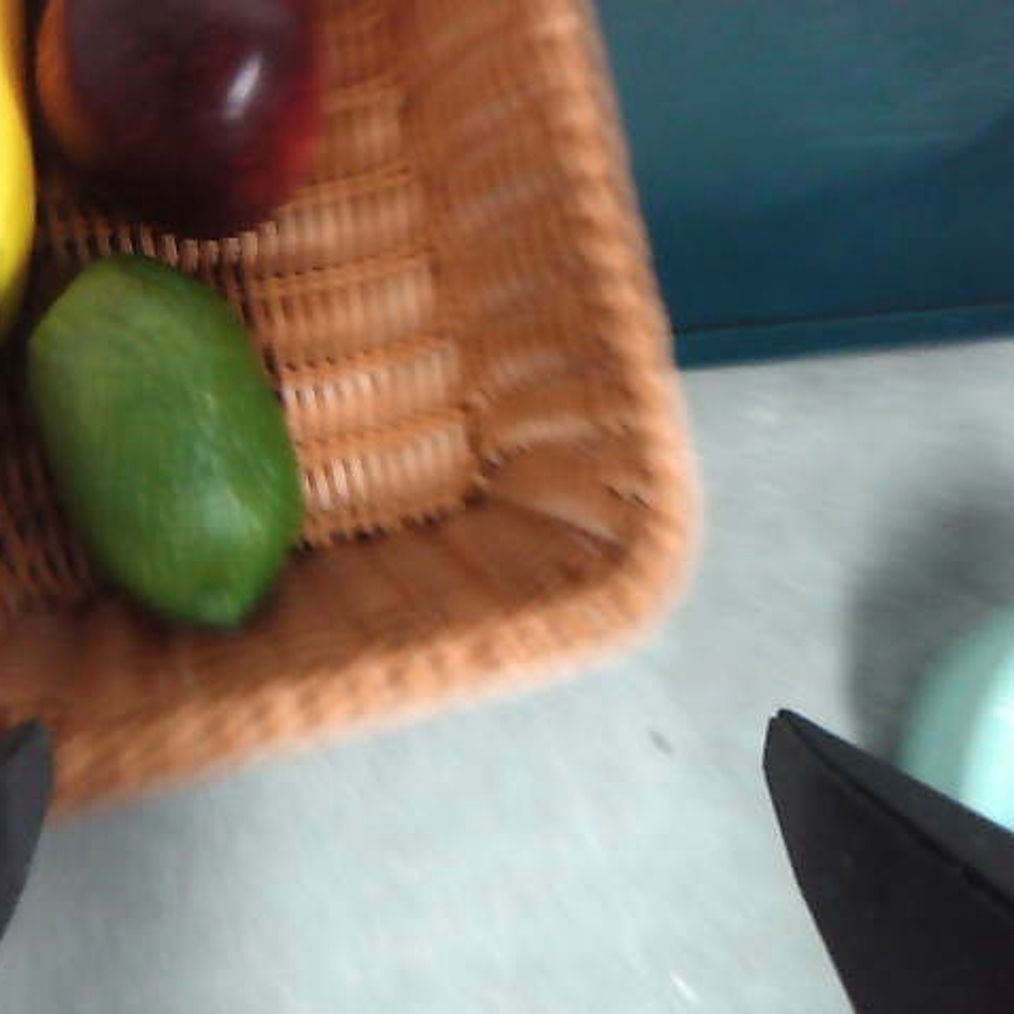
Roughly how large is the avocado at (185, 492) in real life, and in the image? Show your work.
Physical size ≈ 8.5 cm
Opposite edges: (101, 260), (234, 625)
Size in the image = √((234 − 101)² + (625 − 260)²) = 388 px
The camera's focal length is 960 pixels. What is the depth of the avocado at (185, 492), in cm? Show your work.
Depth = focal length × physical size / size in the image = 960 × 8.5 / 388 = 21.0 cm
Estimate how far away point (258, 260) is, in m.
0.258
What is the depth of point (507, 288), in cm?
24.8
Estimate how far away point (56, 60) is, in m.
0.209
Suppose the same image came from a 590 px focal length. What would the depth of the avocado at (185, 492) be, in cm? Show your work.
Depth = focal length × physical size / size in the image = 590 × 8.5 / 388 = 12.9 cm
